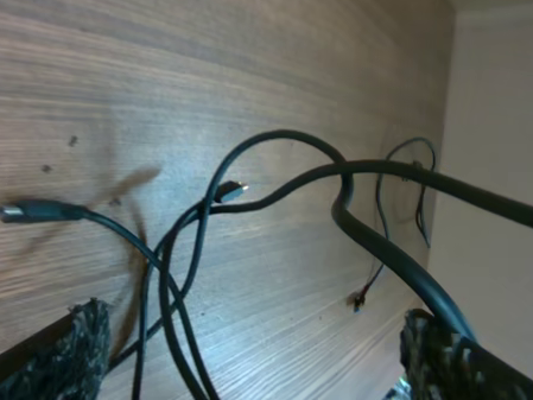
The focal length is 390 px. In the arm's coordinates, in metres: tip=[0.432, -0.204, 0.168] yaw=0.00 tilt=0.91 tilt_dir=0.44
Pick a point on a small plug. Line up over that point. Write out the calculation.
Small plug: pixel (25, 210)
Spot straight below the gripper: (12, 221)
Error right in the image ≈ 0.007 m
Error up in the image ≈ 0.006 m
Image right, in the arm's axes = (cos(yaw), sin(yaw)) = (cos(0.00), sin(0.00)) = (1.000, 0.000)
Image up, in the arm's axes = (-sin(yaw), cos(yaw)) = (0.000, 1.000)
Move = error right * image right + error up * image up = 0.007 * (1.000, 0.000) + 0.006 * (0.000, 1.000) = (0.007, 0.006) m
New position = tip + move = (0.432, -0.204) + (0.007, 0.006) = (0.439, -0.198) m
Distance to move = sqrt(0.007^2 + 0.006^2) = 0.009 m
Already lined up (within 0.02 m)? 0.009 < 0.02, so yes
